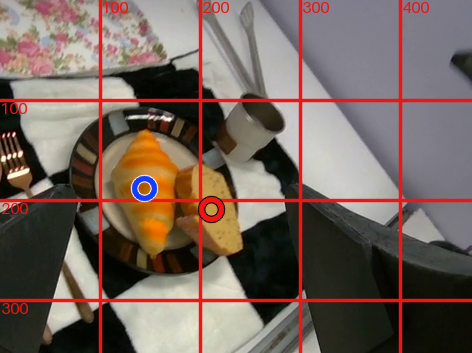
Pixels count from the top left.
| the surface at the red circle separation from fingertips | 11.2 inches. |
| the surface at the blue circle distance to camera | 16.2 inches. |
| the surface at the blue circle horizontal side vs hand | Left. |
